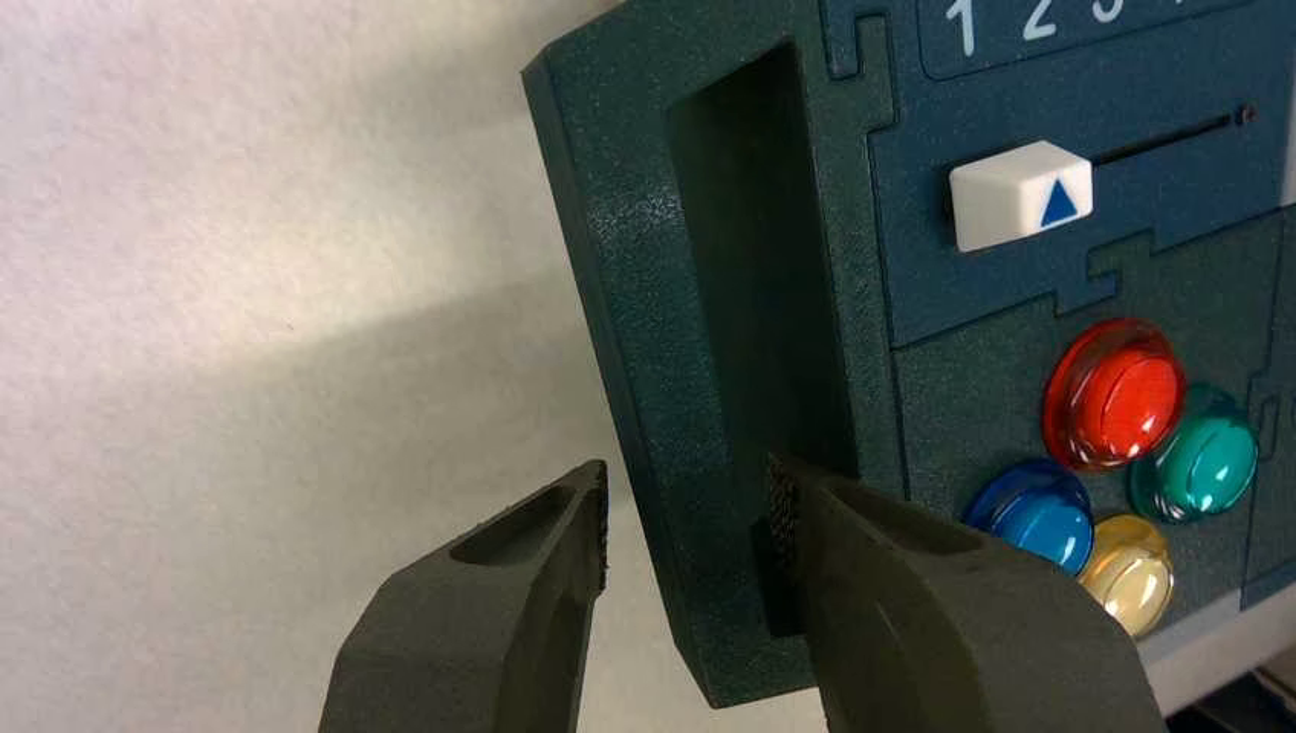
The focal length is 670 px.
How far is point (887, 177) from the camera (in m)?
0.11
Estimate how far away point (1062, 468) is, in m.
0.13
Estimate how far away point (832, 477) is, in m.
0.12
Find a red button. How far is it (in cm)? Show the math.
Position in the image: (1128, 400)
Edge pixels: (1113, 319), (1113, 468)
Size in the image = 468 − 319 = 149 px
Real size ≈ 3.0 cm
Depth = focal length × real size / size in the image = 670 × 3.0 / 149 = 13.5 cm
